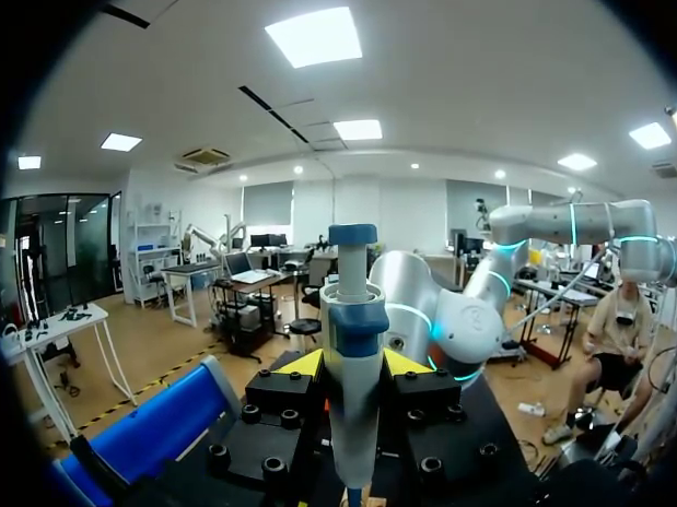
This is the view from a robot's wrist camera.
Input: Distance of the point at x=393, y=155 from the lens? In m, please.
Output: 3.659
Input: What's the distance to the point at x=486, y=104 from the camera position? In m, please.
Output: 1.690
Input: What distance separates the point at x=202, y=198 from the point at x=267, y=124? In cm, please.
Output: 329.8
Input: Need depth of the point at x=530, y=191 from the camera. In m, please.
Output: 4.260
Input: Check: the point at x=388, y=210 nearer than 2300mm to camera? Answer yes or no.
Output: no
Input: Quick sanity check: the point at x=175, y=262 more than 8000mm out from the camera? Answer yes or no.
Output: no
